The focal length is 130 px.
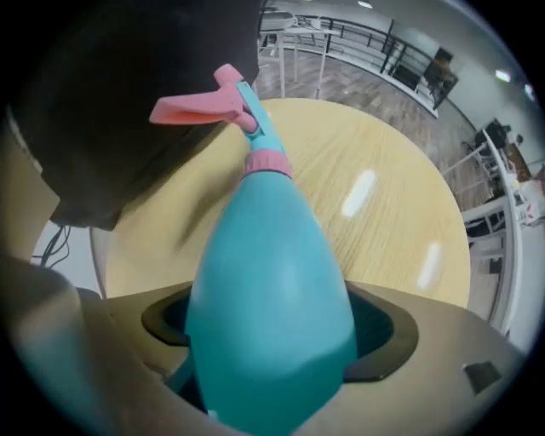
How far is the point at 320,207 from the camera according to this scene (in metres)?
0.133

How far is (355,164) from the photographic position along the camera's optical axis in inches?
5.61

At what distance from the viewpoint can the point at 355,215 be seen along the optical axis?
12.7 centimetres

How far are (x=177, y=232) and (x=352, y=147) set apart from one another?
25.7cm

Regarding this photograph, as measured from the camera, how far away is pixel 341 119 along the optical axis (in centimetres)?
16.0

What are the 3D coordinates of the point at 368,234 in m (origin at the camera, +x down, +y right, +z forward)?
(0.020, 0.105, 0.119)

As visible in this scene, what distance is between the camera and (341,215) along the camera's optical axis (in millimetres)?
128

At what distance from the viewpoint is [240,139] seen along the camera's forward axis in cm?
16.7

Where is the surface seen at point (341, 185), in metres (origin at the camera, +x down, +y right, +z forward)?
(-0.036, 0.081, 0.137)

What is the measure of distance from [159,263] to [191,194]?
101mm

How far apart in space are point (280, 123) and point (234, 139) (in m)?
0.071

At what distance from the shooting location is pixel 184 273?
5.10 inches

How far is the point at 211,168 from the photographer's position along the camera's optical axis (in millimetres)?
156

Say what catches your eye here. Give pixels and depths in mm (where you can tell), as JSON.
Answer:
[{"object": "teal plastic spray bottle", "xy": [272, 290]}, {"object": "round yellow wooden table", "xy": [383, 197], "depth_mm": 129}]

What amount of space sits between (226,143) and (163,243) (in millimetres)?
161

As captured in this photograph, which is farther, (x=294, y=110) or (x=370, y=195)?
(x=294, y=110)
